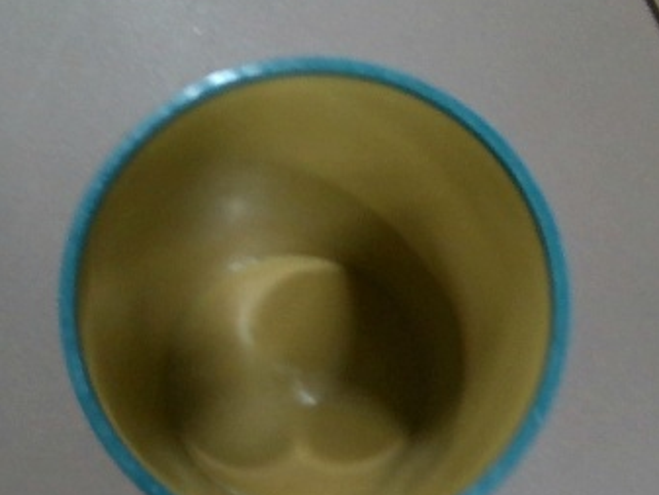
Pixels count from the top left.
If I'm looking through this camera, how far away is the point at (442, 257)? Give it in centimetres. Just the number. 17.3
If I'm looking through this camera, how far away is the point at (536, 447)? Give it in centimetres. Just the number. 21.0
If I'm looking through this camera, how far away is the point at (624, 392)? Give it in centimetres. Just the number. 21.8
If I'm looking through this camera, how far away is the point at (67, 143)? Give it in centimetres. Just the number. 23.1
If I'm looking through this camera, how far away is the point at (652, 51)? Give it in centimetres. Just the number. 25.7
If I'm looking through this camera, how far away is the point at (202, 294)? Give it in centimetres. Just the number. 21.5
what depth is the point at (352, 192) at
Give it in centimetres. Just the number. 17.4
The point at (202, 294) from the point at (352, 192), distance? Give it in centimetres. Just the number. 6.4
